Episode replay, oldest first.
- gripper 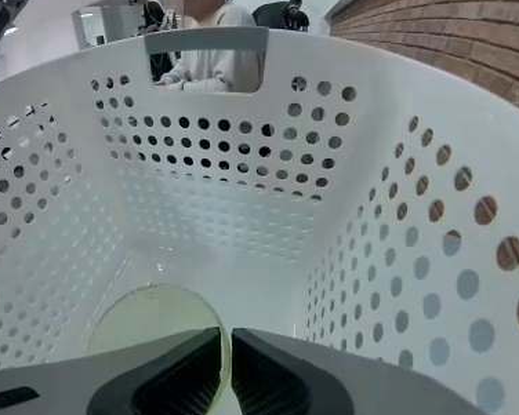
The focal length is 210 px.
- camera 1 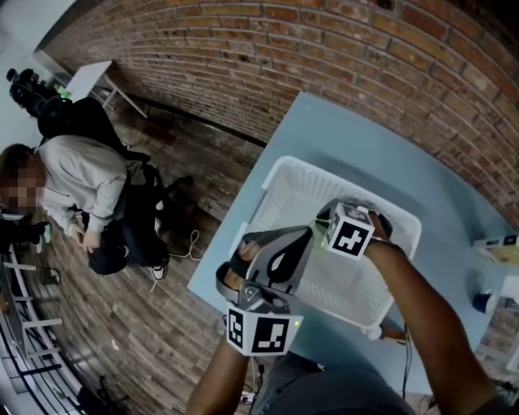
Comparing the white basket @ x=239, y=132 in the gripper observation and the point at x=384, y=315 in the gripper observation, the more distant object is the white basket @ x=239, y=132 in the gripper observation.
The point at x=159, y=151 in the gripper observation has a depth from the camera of 15.8 cm.
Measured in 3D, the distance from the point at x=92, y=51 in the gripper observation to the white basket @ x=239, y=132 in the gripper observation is 13.0 cm.
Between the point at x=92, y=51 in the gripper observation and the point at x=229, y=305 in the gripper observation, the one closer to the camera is the point at x=92, y=51 in the gripper observation.
